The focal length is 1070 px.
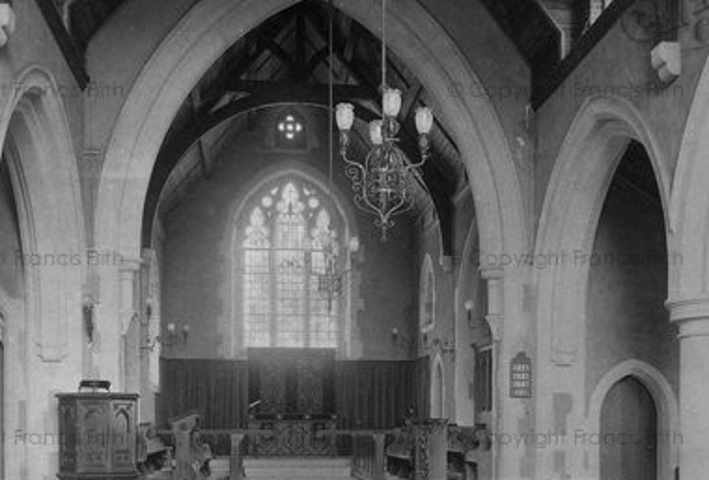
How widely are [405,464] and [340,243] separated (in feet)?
26.3

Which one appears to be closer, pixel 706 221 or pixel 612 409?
pixel 706 221

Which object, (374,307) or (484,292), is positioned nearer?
(484,292)

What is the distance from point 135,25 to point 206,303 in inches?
466

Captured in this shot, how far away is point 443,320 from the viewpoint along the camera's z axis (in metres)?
22.5

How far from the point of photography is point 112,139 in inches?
594

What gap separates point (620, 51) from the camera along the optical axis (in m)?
12.1

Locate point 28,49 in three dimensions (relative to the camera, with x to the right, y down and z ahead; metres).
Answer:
(-3.49, -2.04, 11.36)

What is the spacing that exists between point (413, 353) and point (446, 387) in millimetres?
4394

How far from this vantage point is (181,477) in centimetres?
1501

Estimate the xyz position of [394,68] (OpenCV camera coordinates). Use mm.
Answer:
(719, -3090, 19322)

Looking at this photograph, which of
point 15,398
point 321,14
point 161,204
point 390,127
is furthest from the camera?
point 161,204

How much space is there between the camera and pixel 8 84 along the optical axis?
1040cm

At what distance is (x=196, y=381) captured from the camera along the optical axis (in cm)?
2578

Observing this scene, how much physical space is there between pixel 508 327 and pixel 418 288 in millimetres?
10616

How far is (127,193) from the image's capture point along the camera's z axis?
1509cm

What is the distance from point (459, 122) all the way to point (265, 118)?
11184mm

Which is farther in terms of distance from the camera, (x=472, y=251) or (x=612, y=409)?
(x=472, y=251)

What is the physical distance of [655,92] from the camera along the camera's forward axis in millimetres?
11164

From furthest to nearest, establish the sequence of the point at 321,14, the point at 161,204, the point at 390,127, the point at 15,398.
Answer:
1. the point at 161,204
2. the point at 321,14
3. the point at 15,398
4. the point at 390,127

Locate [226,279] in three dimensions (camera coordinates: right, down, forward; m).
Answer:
(-3.16, 0.97, 26.30)

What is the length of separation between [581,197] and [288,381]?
13087 mm

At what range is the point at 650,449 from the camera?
54.0ft
